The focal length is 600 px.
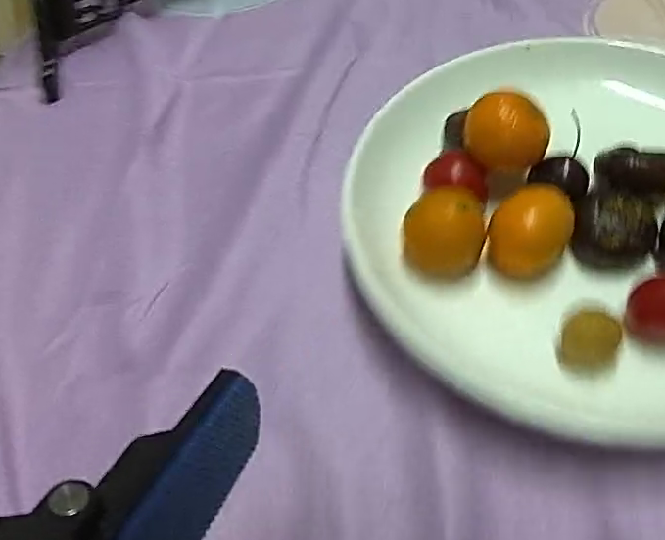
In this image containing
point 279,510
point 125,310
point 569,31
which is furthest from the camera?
point 569,31

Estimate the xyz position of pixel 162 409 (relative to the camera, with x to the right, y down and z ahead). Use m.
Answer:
(-0.077, 0.061, 0.252)

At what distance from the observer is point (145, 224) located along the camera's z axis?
32.7 cm

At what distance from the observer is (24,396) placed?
10.57 inches

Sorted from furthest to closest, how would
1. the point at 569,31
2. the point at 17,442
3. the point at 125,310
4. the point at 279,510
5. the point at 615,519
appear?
the point at 569,31, the point at 125,310, the point at 17,442, the point at 279,510, the point at 615,519

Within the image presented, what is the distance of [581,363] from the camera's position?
0.219m

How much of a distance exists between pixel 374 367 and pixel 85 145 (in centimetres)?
27.4

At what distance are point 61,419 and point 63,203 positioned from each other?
15.4 centimetres

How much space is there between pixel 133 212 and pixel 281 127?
0.104m

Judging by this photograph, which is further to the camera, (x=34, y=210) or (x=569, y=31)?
(x=569, y=31)

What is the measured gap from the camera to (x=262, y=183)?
13.00 inches

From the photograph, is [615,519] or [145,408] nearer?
[615,519]

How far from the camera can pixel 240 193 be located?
0.330 m

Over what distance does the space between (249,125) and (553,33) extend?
23.1 centimetres

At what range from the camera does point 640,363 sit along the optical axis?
8.61 inches

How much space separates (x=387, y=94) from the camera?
0.368m

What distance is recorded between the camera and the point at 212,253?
304 millimetres

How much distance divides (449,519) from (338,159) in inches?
8.03

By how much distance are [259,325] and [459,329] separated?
90 mm

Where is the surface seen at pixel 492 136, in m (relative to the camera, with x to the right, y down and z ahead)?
(0.070, -0.059, 0.256)

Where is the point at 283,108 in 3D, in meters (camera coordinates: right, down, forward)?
(-0.034, -0.102, 0.378)

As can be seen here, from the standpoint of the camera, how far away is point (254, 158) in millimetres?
348

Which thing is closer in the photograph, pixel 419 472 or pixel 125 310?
pixel 419 472
